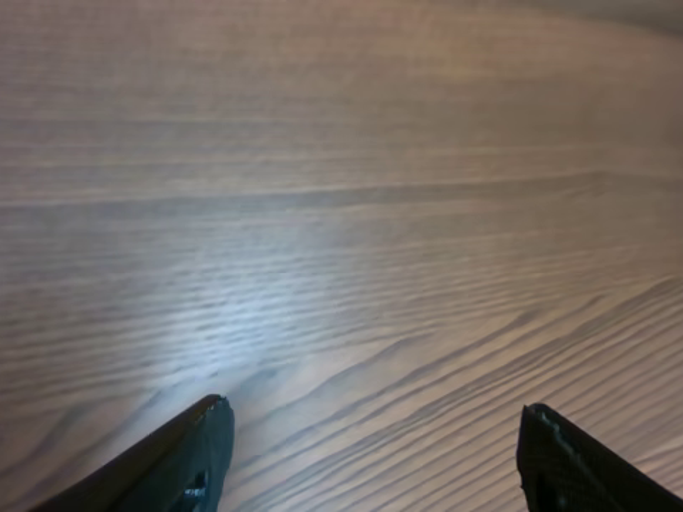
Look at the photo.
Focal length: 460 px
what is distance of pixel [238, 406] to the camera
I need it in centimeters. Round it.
I'd say 23 centimeters.

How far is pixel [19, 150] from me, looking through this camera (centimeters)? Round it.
Roughly 22 centimeters from the viewpoint.

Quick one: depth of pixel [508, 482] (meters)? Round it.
0.27 meters.

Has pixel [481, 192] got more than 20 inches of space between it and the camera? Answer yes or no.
no

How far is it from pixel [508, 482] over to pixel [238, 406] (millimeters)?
About 171 millimeters.

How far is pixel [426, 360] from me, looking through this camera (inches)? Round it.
Looks like 11 inches.

